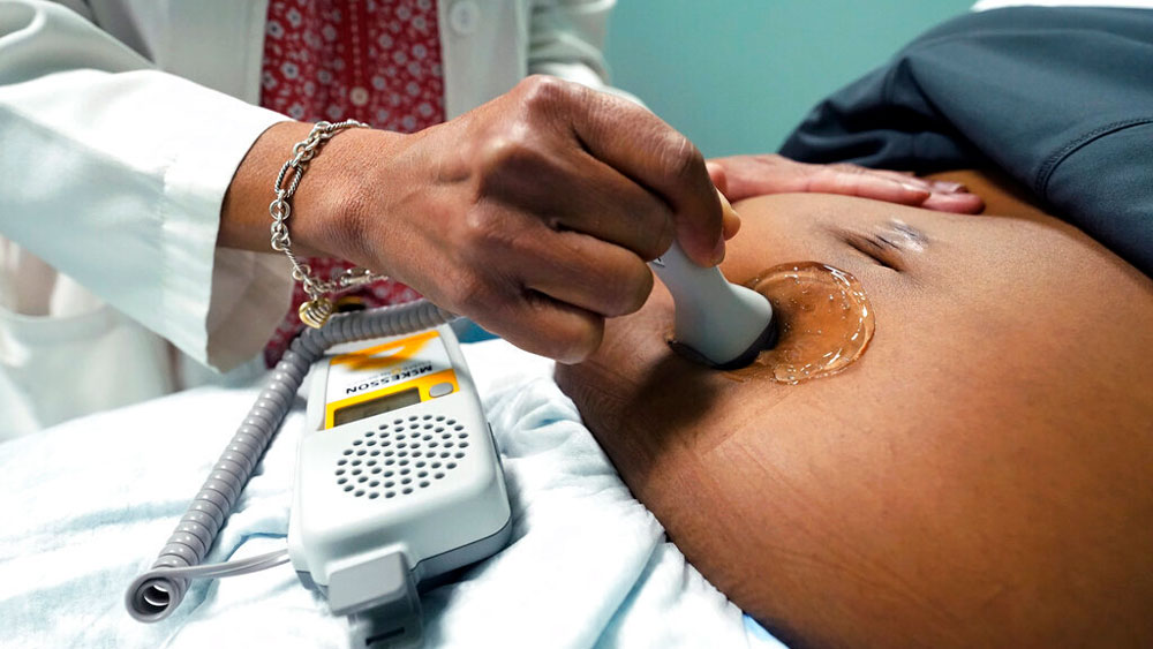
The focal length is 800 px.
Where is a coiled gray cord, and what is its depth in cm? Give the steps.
Position in the image: (251, 450)
Opposite edges: (129, 613), (417, 300)
Size in pixels = √((417 - 129)² + (613 - 300)²) = 425 px
Physical size ≈ 17.4 cm
Depth = focal length × physical size / size in pixels = 800 × 17.4 / 425 = 32.8 cm
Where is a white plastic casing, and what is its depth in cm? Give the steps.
Position in the image: (411, 503)
Opposite edges: (288, 535), (489, 431)
Size in pixels = √((489 - 288)² + (535 - 431)²) = 226 px
Physical size ≈ 7.4 cm
Depth = focal length × physical size / size in pixels = 800 × 7.4 / 226 = 26.2 cm
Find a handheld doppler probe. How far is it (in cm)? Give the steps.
Position in the image: (715, 311)
Opposite edges: (662, 255), (755, 357)
Size in pixels = √((755 - 662)² + (357 - 255)²) = 138 px
Physical size ≈ 5.2 cm
Depth = focal length × physical size / size in pixels = 800 × 5.2 / 138 = 30.1 cm
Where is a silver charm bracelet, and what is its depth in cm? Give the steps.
Position in the image: (283, 240)
Opposite edges: (313, 127), (317, 327)
Size in pixels = √((317 - 313)² + (327 - 127)²) = 200 px
Physical size ≈ 8.3 cm
Depth = focal length × physical size / size in pixels = 800 × 8.3 / 200 = 33.2 cm
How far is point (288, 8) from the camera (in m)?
0.44
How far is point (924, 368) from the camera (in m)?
0.27
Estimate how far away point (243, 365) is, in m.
0.42
